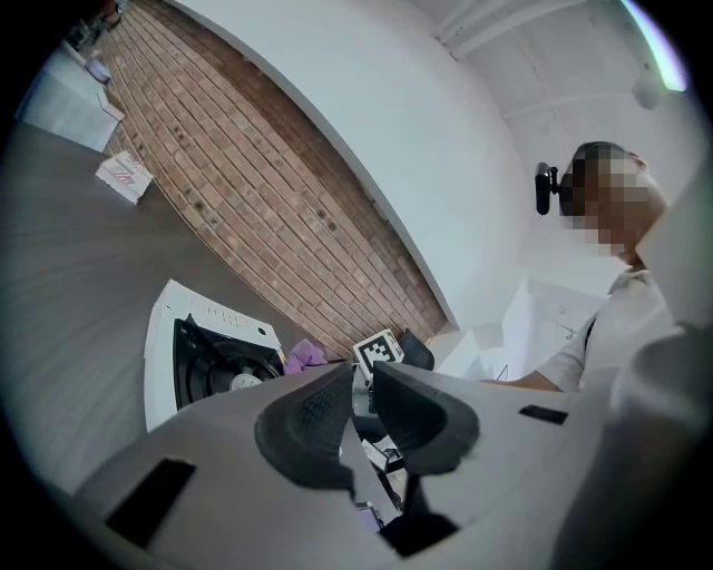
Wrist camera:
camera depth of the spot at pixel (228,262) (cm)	60
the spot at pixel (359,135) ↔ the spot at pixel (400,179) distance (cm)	25
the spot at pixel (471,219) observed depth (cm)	88
